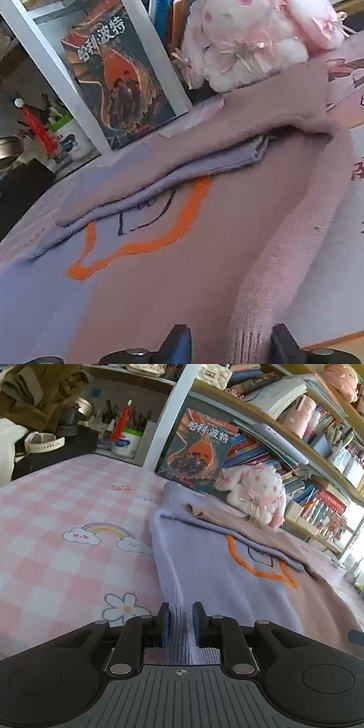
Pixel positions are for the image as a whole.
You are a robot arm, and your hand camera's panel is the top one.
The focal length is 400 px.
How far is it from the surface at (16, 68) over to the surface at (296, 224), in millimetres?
It's about 1119 mm.
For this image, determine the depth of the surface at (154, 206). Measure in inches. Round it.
That's 14 in.
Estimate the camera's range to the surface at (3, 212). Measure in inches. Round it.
Around 30 in.
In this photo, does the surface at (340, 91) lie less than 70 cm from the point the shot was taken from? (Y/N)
Y
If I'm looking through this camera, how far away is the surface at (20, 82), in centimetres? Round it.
Close to 111 cm.
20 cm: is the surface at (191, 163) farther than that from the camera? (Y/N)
Y
